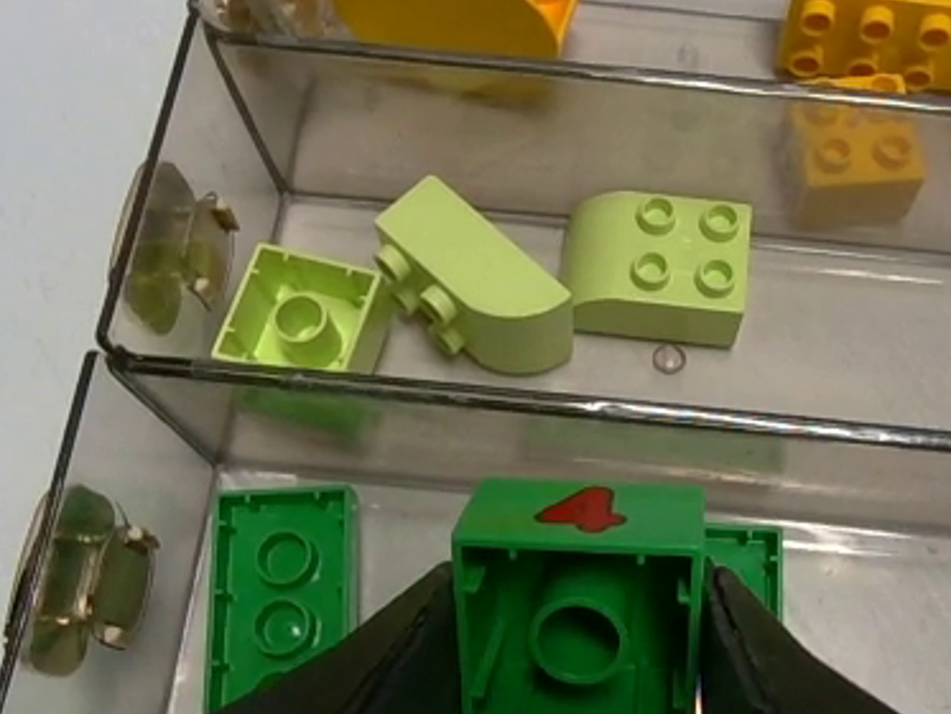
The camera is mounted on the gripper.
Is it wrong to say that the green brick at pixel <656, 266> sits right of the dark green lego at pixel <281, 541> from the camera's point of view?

No

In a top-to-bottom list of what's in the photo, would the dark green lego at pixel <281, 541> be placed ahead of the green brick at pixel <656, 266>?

No

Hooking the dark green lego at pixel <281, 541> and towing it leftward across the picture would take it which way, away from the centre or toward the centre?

Away from the centre

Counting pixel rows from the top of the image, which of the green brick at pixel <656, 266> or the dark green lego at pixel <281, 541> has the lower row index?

The green brick

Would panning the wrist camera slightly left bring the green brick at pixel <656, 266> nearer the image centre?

No

